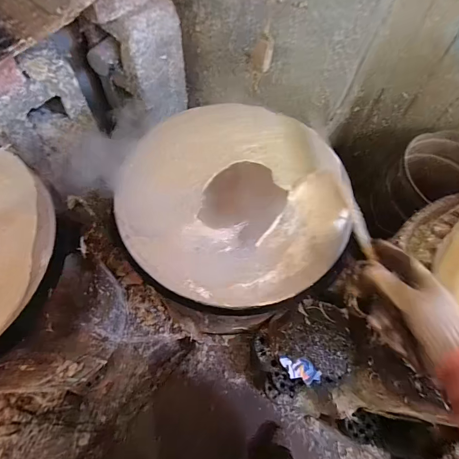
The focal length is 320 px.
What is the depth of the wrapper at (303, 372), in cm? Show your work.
Opposite edges: (279, 360), (321, 376)
Real size ≈ 8.8 cm
Apparent size = sqrt((321 - 279)^2 + (376 - 360)^2) = 45 px
Distance = focal length * real size / apparent size = 320 * 8.8 / 45 = 62.6 cm
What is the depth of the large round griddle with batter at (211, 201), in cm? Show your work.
Opposite edges: (113, 201), (352, 201)
Real size ≈ 38.5 cm
Apparent size = 352 - 113 = 239 px
Distance = focal length * real size / apparent size = 320 * 38.5 / 239 = 51.5 cm
